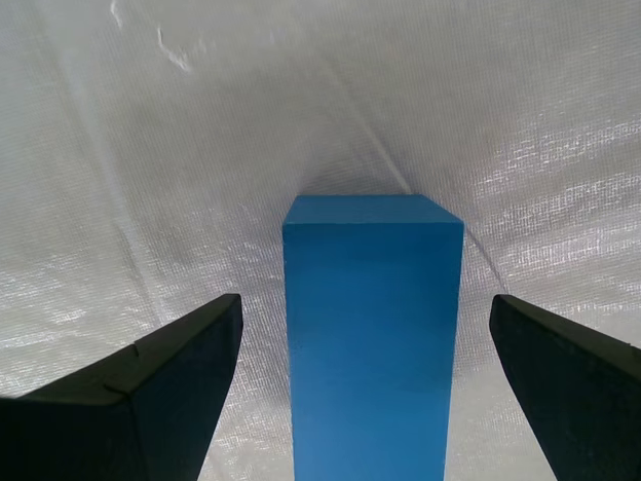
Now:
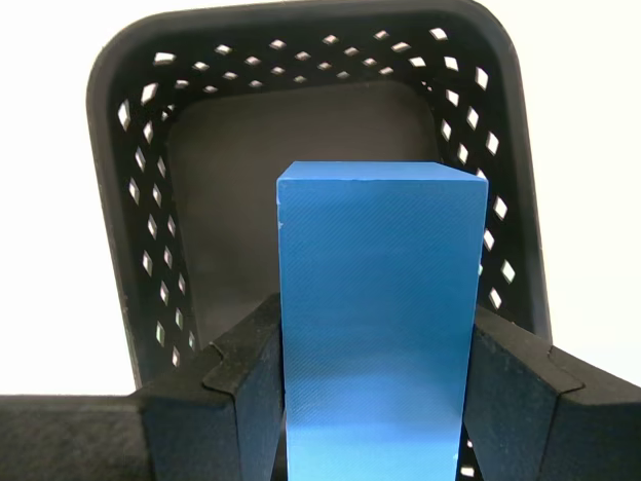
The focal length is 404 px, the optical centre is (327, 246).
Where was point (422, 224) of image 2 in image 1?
moved
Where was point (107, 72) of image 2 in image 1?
out of view
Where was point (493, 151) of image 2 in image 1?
out of view
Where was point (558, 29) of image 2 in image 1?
out of view
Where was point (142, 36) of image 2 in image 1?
out of view
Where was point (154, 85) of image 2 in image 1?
out of view
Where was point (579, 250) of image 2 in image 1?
out of view
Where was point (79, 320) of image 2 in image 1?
out of view
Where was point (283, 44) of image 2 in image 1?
out of view
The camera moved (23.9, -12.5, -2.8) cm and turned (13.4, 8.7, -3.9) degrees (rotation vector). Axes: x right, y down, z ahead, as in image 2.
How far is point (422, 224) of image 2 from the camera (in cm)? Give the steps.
In image 1: it moved, so can't triangulate
Depth by eye ≈ 7.7 cm
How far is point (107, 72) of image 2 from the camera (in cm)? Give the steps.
In image 1: out of view, so can't triangulate
Depth by eye ≈ 11.7 cm
